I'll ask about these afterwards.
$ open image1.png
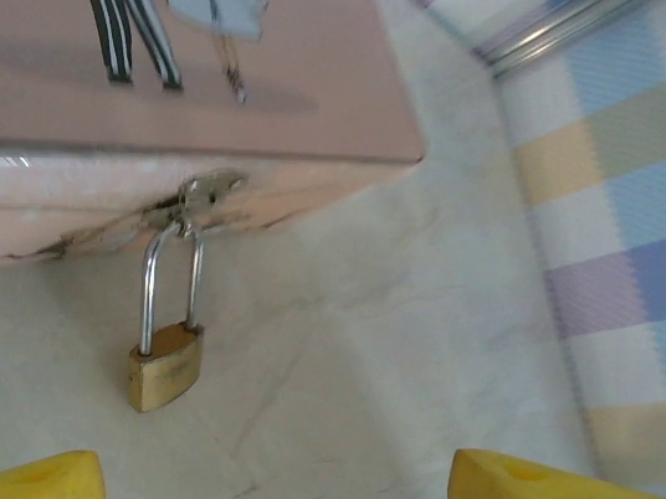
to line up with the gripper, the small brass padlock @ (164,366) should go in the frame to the right.
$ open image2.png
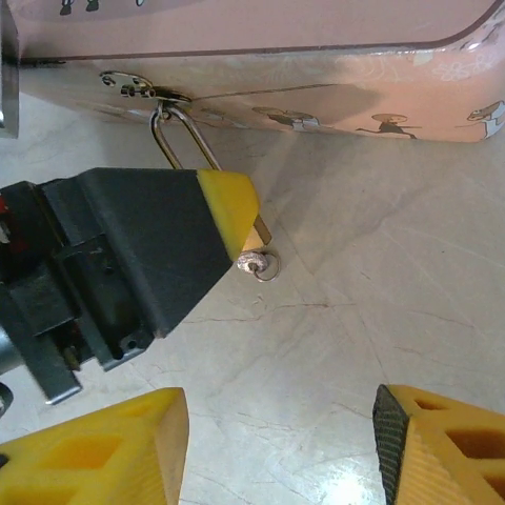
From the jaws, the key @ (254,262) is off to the left as seen in the photo.
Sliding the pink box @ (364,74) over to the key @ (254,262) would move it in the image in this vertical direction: down.
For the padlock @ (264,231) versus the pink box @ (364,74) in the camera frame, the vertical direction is down.
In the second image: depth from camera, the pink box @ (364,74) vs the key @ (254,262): closer
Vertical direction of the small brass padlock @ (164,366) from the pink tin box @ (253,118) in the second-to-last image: down
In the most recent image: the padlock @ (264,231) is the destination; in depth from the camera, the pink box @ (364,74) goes farther
